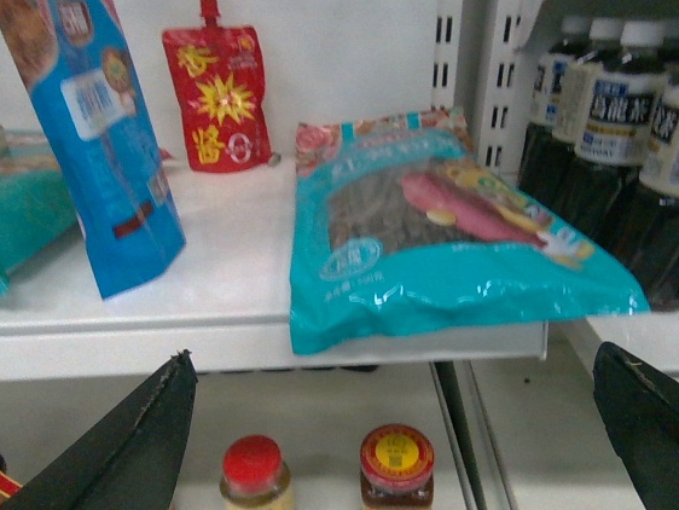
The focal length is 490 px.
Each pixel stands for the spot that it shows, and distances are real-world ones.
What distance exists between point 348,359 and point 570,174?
29.7 cm

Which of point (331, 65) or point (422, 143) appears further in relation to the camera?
point (331, 65)

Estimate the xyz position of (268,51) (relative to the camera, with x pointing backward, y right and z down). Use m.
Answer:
(-0.545, -0.079, -0.226)

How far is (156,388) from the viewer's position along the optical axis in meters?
0.08

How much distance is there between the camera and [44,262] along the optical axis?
1.223 feet

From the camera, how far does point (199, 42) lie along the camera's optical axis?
0.49m

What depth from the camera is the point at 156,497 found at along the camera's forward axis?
3.23 inches

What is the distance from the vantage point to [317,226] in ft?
1.24

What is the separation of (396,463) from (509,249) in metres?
0.25

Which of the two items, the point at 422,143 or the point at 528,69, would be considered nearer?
the point at 422,143

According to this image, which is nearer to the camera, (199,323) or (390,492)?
(199,323)

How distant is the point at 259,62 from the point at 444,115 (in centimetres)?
21.9

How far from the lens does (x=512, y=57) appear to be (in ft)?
1.83

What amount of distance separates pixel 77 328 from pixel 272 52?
1.223 ft

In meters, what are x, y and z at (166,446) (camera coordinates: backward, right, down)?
(-0.084, -0.030, 0.034)

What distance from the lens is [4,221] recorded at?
1.099 ft

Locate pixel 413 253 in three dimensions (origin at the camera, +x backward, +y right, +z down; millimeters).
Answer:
(-294, 45, -1)

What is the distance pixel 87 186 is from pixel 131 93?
9.1 cm

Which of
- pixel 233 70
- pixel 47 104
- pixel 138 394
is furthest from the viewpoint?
pixel 233 70

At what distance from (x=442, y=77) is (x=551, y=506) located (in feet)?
1.63

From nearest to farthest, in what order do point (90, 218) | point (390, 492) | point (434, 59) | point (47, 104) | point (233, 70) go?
point (47, 104) < point (90, 218) < point (390, 492) < point (233, 70) < point (434, 59)

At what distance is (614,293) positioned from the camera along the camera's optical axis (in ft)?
0.88

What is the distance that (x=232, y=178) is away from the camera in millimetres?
534
